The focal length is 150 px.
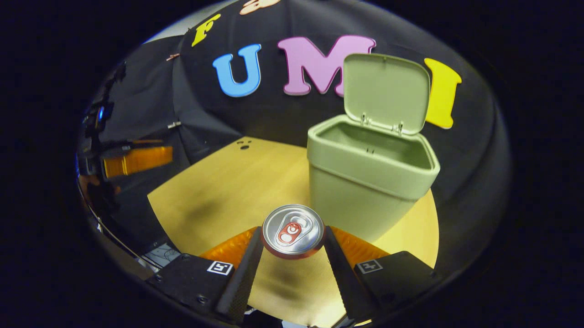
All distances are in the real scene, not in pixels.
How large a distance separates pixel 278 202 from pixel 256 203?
0.07m

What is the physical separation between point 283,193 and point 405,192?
397 millimetres

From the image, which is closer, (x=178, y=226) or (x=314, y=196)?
(x=314, y=196)

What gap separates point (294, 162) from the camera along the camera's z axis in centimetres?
64.6

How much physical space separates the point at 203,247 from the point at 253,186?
315 mm

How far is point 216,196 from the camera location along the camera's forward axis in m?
0.48

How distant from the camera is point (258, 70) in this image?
45.9 cm

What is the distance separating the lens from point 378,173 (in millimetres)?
153

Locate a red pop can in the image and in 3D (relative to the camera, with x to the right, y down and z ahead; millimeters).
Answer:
(293, 231), at (0, 64, 121)

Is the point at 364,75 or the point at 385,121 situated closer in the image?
the point at 364,75

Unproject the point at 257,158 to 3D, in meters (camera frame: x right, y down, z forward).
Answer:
(-0.176, -0.060, 0.700)

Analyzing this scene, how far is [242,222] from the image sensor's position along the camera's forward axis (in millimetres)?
386

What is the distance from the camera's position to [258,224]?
1.252ft

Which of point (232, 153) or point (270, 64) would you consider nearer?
point (270, 64)

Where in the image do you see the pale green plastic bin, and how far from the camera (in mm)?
(365, 182), 171 mm

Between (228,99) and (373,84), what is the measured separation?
0.70 m

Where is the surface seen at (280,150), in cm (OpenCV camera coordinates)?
(-6.3, -11.2, 75.2)

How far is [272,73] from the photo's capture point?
0.46 metres

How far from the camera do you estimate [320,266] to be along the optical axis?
260 millimetres
